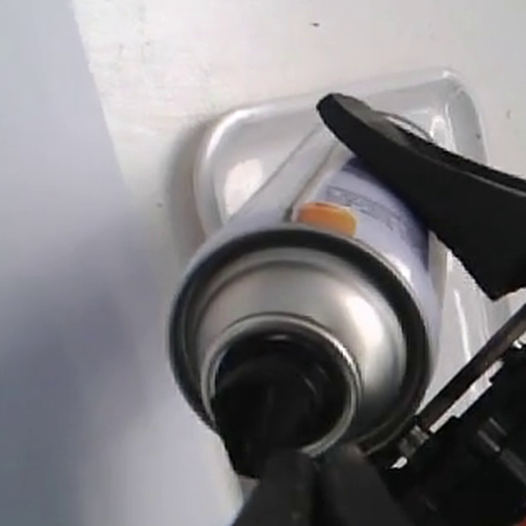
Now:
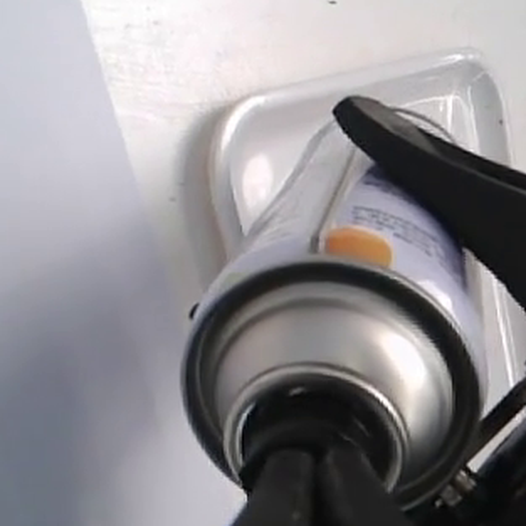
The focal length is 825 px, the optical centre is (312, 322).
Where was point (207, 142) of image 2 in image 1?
[193, 151]
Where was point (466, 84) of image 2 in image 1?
[444, 100]
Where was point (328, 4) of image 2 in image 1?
[312, 26]
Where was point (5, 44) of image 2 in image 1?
[9, 61]
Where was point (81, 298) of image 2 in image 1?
[75, 291]
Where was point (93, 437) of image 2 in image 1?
[84, 419]
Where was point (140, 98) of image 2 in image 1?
[132, 110]
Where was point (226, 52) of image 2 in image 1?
[212, 70]
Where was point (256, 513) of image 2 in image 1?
on the gripper
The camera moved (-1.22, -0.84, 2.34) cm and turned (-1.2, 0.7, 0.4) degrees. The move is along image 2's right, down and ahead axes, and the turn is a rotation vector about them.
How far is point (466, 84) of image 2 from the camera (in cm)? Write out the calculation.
Same point in image 1: (444, 100)
Lens distortion: small
With the camera's turn undone = (444, 100) rotated by (1.2, -0.7, -0.4) degrees = (433, 81)
Parallax in x = 433 - 466 = -33 px
Pixels from centre = 433 - 312 = 121 px
Depth = (focal length * move right - pixels from centre * move ahead) / parallax = (825 * (-1.22) - 121 * 2.34) / (-33) = (-1006.5 - 283.14) / (-33) = -1289.64 / (-33) = 39.1 cm
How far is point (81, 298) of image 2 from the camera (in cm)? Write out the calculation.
Same point in image 1: (75, 291)
Lens distortion: small
With the camera's turn undone = (75, 291) rotated by (1.2, -0.7, -0.4) degrees = (64, 275)
Parallax in y = 275 - 298 = -23 px
Pixels from centre = 275 - 322 = -47 px
Depth = (focal length * move down - pixels from centre * move ahead) / parallax = (825 * (-0.84) - (-47) * 2.34) / (-23) = (-693 - (-109.98)) / (-23) = -583.02 / (-23) = 25.3 cm
